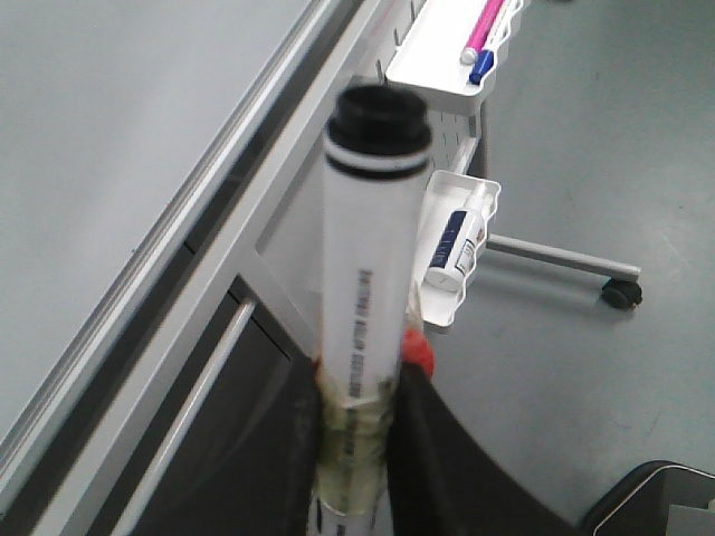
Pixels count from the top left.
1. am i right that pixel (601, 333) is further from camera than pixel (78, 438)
yes
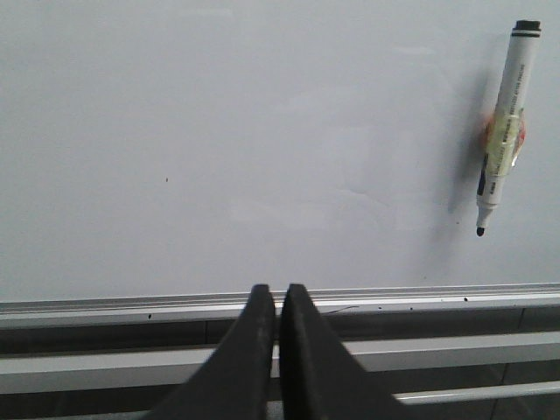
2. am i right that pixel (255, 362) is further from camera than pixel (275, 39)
no
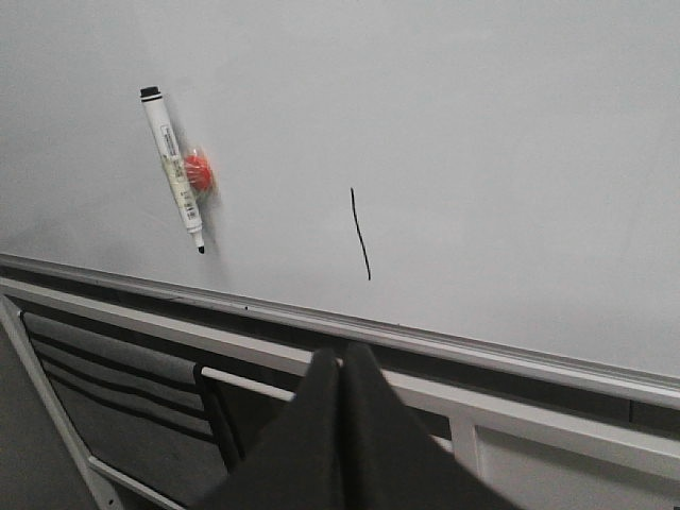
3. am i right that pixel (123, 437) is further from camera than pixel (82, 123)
yes
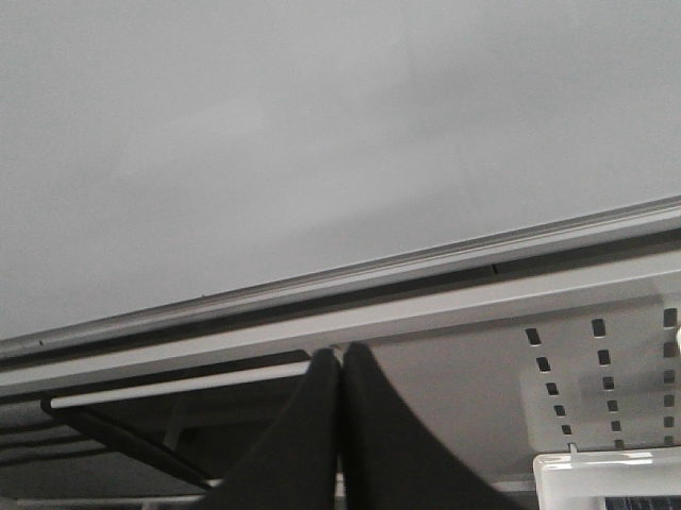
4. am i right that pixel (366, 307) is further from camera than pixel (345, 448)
yes
